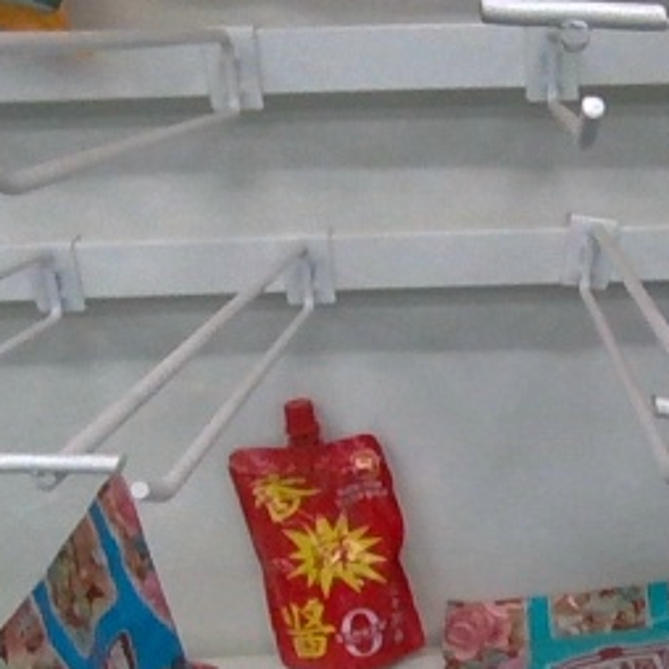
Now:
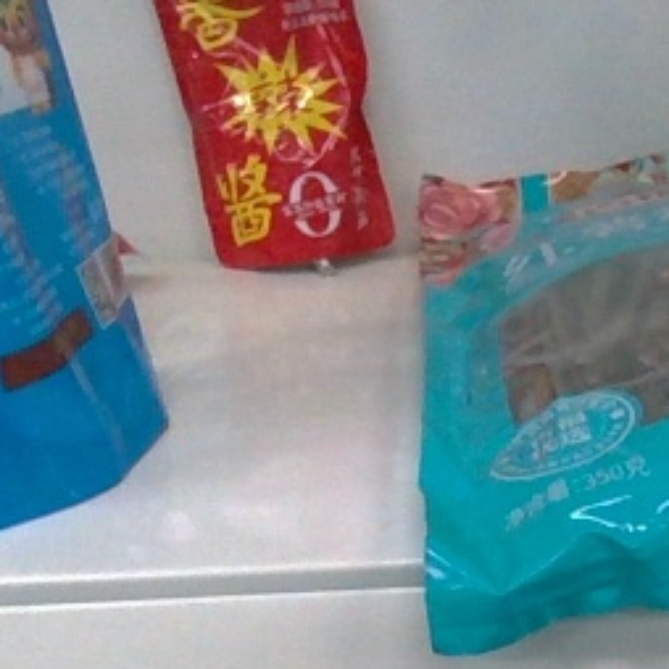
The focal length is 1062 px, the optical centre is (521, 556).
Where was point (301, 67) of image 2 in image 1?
[351, 528]
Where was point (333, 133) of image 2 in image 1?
[376, 578]
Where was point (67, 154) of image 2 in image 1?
out of view
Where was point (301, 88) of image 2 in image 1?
[351, 544]
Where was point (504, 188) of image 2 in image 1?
[513, 606]
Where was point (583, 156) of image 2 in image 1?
[576, 576]
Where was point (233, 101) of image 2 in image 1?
[296, 557]
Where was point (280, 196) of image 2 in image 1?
[334, 627]
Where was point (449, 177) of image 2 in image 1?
[469, 598]
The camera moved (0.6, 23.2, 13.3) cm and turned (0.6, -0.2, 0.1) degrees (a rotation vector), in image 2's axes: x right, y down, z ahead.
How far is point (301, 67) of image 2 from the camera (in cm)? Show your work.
Match in image 1: (351, 528)
Lens distortion: too large to triangulate
Depth by eye ~ 51.5 cm
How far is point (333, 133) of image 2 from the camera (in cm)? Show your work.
Match in image 1: (376, 578)
Lens distortion: small
With the camera's turn undone = (376, 578) rotated by (-0.6, 0.2, -0.1) degrees = (380, 589)
Shift in y = 589 - 133 = 456 px
Pixels from centre = 589 - 556 = 33 px
Depth = (focal length * move down - pixels from centre * move ahead) / shift = (1062 * 23.2 - 33 * 13.3) / 456 = (24638.4 - 438.9) / 456 = 24199.5 / 456 = 53.1 cm
